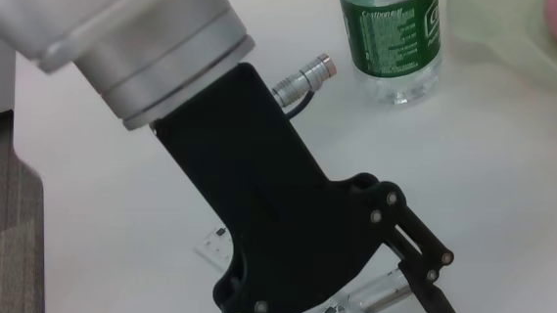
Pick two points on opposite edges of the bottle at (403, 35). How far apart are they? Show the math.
Real size ≈ 5.7 cm
Edge pixels: (347, 39), (439, 34)
Size in the image = √((439 - 347)² + (39 - 34)²) = 92 px
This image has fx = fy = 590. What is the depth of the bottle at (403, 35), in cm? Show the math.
Depth = focal length · real size / size in the image = 590 · 5.7 / 92 = 36.6 cm
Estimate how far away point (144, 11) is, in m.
0.171
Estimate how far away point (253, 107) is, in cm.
19.5
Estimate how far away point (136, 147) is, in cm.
43.6
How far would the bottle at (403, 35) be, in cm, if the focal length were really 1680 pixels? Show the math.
Depth = focal length · real size / size in the image = 1680 · 5.7 / 92 = 104.1 cm
